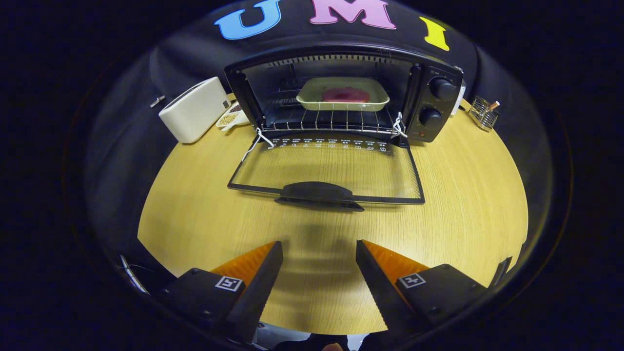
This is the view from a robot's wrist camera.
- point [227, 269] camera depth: 0.085 meters
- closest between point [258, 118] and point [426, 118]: point [426, 118]
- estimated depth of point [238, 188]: 0.212 meters
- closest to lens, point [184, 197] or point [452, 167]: point [452, 167]
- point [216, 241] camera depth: 0.212 meters
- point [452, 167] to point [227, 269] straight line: 0.361 meters
